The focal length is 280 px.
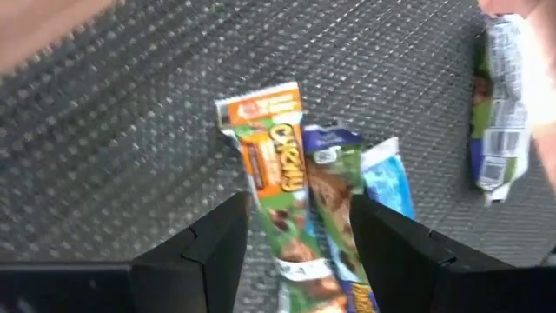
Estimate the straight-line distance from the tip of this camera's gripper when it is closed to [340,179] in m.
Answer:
0.044

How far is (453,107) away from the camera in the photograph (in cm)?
21.8

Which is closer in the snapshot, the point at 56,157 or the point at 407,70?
the point at 56,157

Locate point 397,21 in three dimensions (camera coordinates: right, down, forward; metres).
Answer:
(0.080, -0.094, 0.190)

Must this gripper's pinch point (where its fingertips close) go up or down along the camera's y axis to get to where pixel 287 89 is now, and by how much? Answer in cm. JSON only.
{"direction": "up", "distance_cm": 5.3}

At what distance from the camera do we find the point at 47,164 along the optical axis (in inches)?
4.94

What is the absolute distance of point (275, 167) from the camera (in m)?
0.136

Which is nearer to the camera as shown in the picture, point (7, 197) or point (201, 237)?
point (201, 237)

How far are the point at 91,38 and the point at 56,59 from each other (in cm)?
1.7

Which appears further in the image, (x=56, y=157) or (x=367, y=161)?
(x=367, y=161)

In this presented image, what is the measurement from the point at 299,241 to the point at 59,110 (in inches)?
5.03

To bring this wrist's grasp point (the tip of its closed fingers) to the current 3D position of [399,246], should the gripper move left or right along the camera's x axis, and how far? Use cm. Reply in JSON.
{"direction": "right", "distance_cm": 2.1}

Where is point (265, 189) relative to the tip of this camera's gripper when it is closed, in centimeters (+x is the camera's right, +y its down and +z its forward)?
(-1.7, -0.4, 2.7)

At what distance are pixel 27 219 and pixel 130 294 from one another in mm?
132

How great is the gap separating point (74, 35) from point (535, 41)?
0.343m

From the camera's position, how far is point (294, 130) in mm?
138

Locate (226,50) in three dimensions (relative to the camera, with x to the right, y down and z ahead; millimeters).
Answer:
(-29, -58, 151)

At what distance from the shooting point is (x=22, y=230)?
0.408 ft

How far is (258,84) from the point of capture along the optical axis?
0.159m

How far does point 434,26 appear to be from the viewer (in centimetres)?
20.3

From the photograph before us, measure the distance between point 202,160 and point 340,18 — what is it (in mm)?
121

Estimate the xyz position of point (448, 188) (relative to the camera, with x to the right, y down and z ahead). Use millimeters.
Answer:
(136, 24, 226)

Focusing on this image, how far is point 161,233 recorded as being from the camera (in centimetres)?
14.7

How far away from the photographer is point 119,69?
0.133m

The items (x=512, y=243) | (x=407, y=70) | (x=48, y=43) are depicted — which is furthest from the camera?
(x=512, y=243)

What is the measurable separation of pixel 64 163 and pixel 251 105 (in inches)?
3.55

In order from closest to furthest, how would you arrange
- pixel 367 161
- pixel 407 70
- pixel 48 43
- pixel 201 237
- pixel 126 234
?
pixel 201 237 → pixel 48 43 → pixel 126 234 → pixel 367 161 → pixel 407 70
